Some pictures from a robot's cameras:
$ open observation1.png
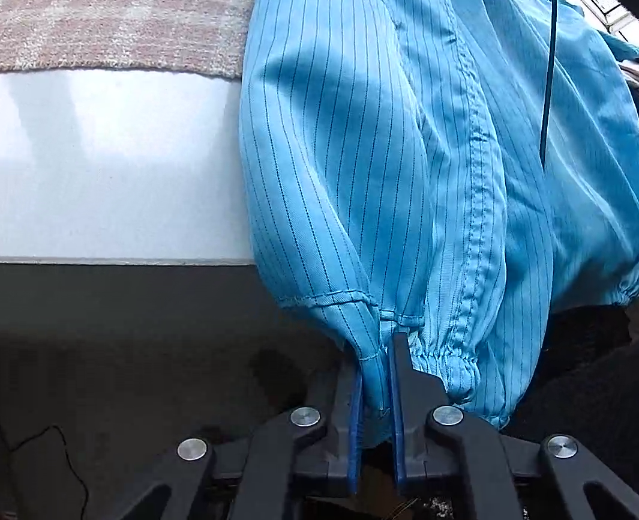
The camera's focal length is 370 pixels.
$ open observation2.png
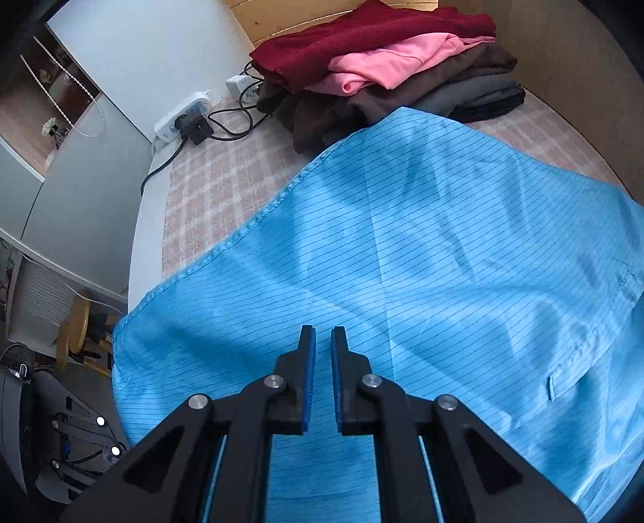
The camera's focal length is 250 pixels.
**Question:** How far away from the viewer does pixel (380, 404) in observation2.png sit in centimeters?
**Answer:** 6 cm

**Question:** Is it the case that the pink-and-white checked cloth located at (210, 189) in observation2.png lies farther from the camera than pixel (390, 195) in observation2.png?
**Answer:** yes

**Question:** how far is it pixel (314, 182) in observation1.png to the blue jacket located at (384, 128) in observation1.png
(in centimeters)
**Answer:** 4 cm

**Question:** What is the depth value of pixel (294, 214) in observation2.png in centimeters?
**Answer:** 16 cm

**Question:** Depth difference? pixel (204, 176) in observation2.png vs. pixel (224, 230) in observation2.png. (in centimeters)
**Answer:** 5 cm

